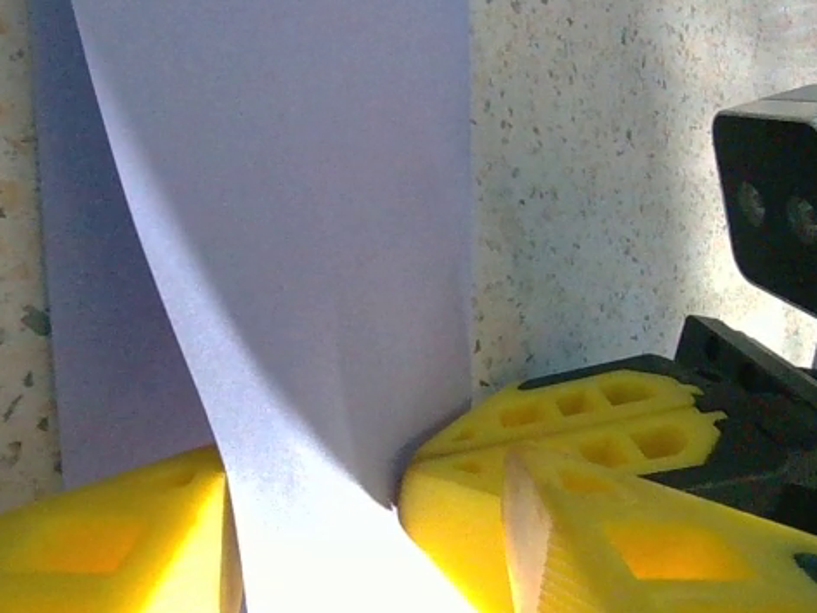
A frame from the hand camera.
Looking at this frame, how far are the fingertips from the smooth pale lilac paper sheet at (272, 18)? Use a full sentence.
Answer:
The separation between the fingertips and the smooth pale lilac paper sheet at (272, 18) measures 3.2 inches.
